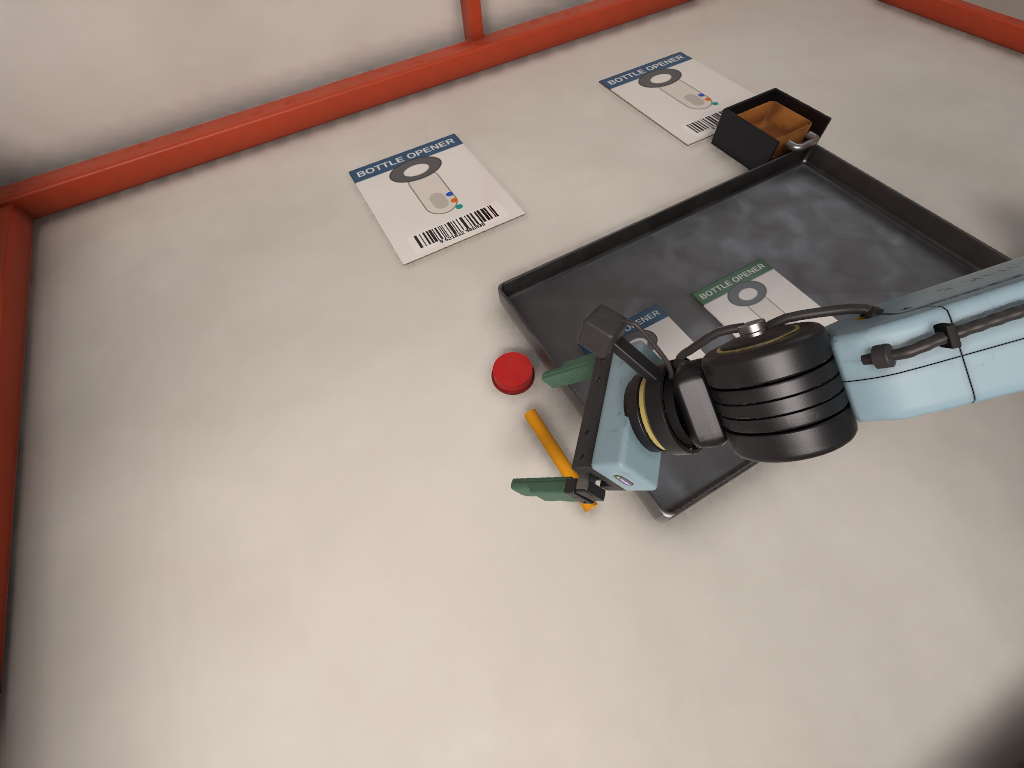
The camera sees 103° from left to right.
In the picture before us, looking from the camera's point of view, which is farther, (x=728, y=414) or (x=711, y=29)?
(x=711, y=29)

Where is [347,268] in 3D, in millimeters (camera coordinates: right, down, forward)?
(-258, -181, 642)

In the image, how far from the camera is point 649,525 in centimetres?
43.2

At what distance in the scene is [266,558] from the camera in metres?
0.436

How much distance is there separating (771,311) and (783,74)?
661 mm

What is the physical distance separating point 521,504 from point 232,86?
95.6 cm

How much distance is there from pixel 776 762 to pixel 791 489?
239mm

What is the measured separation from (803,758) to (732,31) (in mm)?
1316

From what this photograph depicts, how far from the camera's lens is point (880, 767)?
0.331m

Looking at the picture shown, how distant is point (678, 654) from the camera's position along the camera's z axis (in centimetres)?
37.5

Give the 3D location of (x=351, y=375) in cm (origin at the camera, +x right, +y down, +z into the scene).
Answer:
(-21.3, -1.1, 54.4)

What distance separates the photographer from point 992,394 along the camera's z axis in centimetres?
20.0

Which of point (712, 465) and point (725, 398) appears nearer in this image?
point (725, 398)

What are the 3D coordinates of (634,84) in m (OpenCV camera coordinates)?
(0.256, -0.626, 0.856)

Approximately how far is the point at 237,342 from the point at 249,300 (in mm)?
78

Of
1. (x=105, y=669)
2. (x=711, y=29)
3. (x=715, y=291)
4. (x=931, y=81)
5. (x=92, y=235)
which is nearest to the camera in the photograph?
(x=105, y=669)

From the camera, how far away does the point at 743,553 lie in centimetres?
41.4

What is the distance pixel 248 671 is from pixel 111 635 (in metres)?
0.153

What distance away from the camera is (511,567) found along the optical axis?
0.419 m

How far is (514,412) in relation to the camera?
19.86 inches

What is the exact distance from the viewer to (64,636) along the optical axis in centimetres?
41.0

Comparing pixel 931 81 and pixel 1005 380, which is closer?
pixel 1005 380

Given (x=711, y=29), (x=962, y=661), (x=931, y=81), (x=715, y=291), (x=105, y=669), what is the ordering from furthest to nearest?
(x=711, y=29)
(x=931, y=81)
(x=715, y=291)
(x=105, y=669)
(x=962, y=661)
